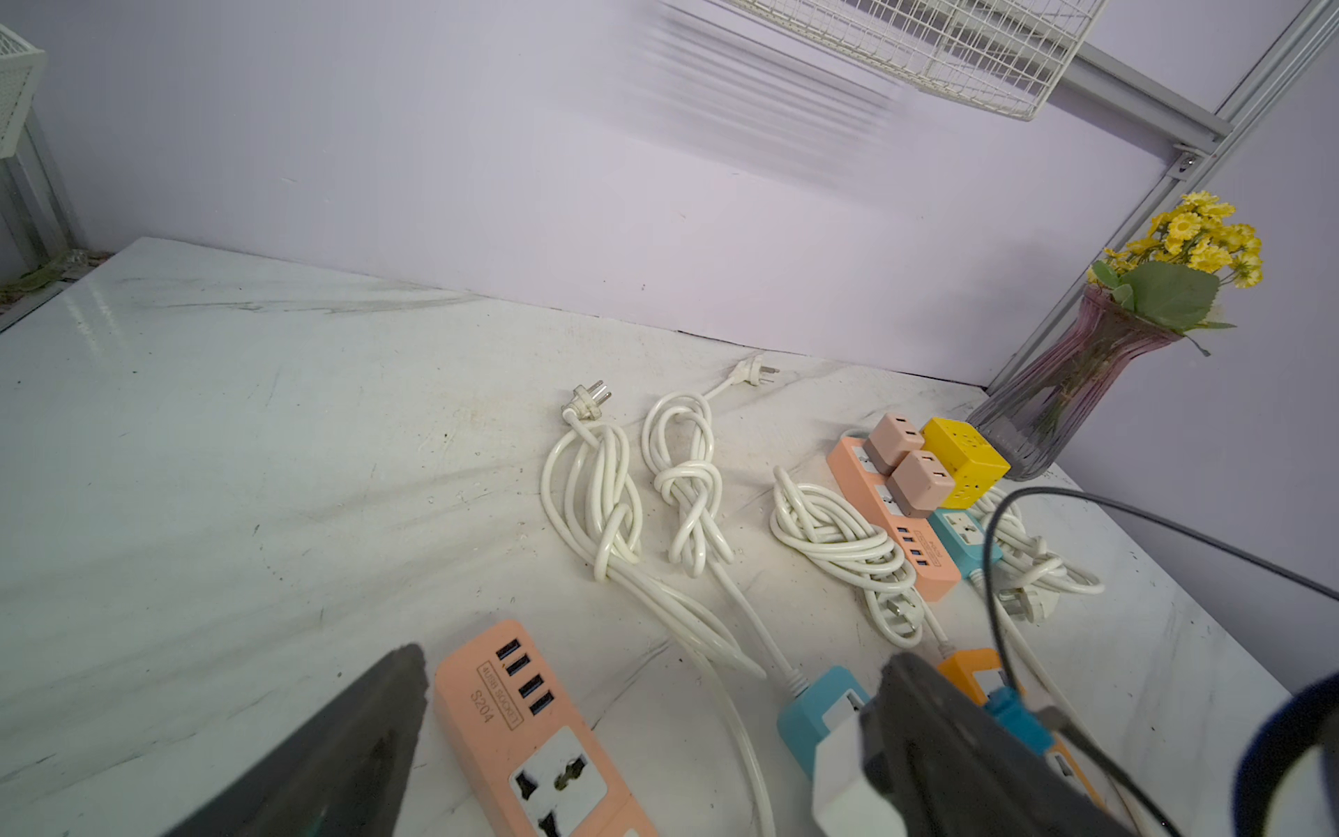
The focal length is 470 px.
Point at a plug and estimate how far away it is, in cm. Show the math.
Position in the image: (834, 699)
Endpoints: (791, 751), (858, 683)
Size in pixels = √((858 - 791)² + (751 - 683)²) = 95 px
Physical size ≈ 5.8 cm
Distance = focal length × physical size / size in pixels = 470 × 5.8 / 95 = 28.7 cm
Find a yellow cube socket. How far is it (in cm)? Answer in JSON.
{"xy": [955, 443], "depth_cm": 43.9}
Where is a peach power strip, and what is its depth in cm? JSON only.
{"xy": [551, 789], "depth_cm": 21.3}
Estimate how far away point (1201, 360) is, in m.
0.580
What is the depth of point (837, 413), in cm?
59.9
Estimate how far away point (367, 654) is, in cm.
25.5
